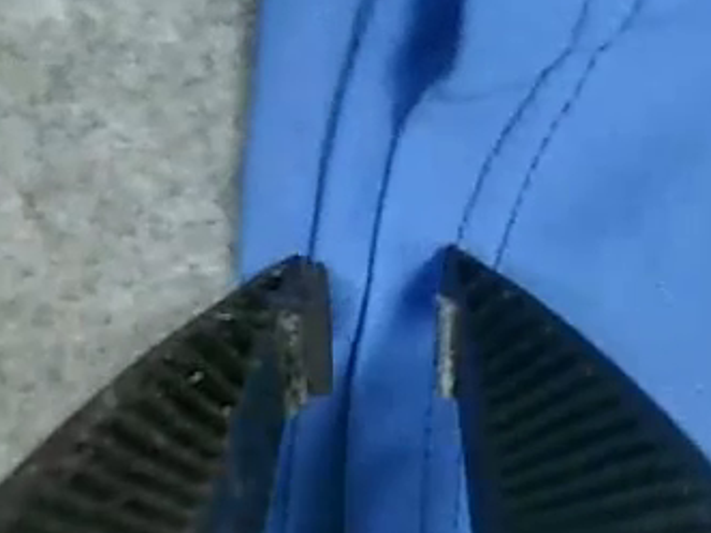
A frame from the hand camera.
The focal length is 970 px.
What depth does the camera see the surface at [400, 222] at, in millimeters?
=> approx. 118 millimeters
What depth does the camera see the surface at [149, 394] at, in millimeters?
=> approx. 105 millimeters
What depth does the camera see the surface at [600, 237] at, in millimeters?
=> approx. 120 millimeters
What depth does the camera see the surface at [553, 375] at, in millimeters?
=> approx. 104 millimeters
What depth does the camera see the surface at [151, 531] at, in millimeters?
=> approx. 91 millimeters
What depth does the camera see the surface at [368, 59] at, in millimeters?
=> approx. 108 millimeters
